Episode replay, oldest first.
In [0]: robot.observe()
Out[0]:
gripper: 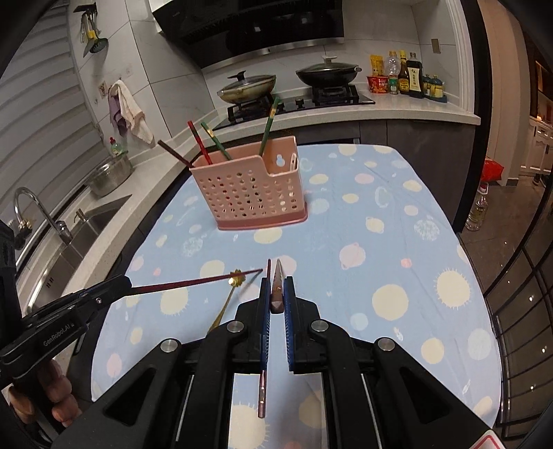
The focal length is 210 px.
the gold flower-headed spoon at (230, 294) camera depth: 31.8 cm
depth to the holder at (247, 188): 35.6 cm
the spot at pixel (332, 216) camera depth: 39.1 cm
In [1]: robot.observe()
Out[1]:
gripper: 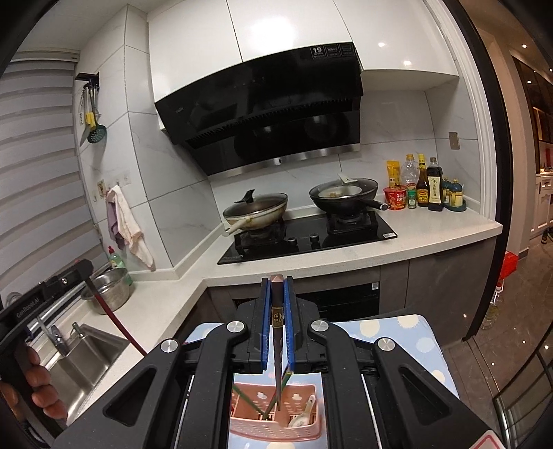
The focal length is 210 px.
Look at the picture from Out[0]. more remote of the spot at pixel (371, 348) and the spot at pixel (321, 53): the spot at pixel (321, 53)
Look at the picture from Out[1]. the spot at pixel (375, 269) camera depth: 71.1 cm
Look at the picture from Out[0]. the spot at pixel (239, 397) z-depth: 19.9 cm
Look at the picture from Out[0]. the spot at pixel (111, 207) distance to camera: 62.2 cm
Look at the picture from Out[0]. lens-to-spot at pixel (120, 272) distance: 42.7 cm
